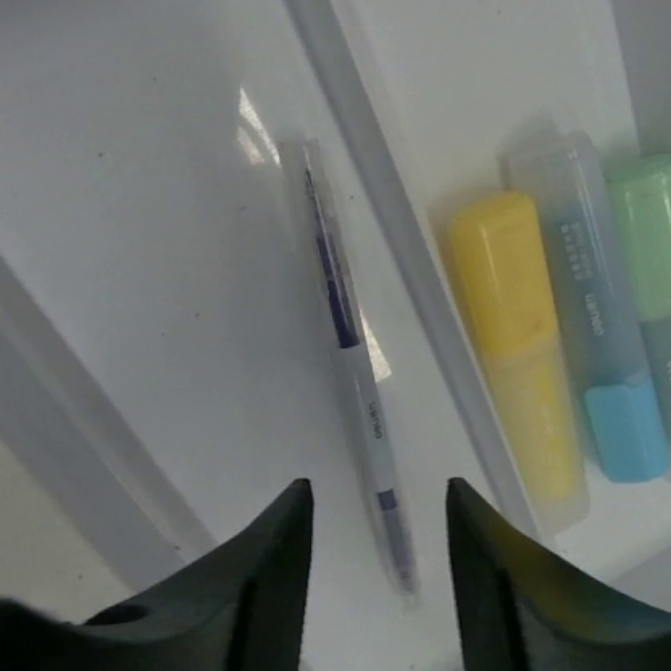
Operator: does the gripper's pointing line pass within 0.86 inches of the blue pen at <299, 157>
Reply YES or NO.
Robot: NO
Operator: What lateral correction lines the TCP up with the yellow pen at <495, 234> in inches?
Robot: 1.2 inches to the right
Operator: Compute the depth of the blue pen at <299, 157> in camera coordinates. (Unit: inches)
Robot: 6.2 inches
